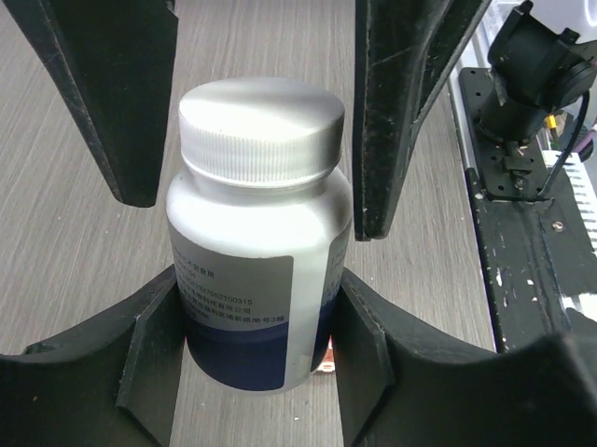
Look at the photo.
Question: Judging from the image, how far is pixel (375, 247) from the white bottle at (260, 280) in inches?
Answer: approx 13.0 inches

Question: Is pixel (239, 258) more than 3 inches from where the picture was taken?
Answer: Yes.

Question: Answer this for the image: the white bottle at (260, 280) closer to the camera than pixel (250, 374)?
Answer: Yes.

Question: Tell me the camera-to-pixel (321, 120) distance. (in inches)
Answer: Maybe 3.4 inches.

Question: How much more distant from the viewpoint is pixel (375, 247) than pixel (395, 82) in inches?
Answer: Depth difference is 13.5 inches.

